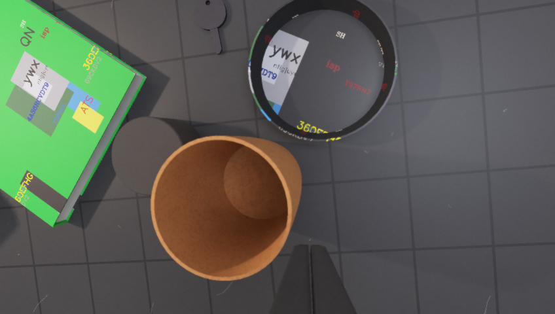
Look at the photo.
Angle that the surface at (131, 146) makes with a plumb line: 90°
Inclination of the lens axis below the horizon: 80°
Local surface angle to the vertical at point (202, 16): 90°
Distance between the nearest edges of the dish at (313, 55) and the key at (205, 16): 3.2 centimetres
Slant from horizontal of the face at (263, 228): 87°
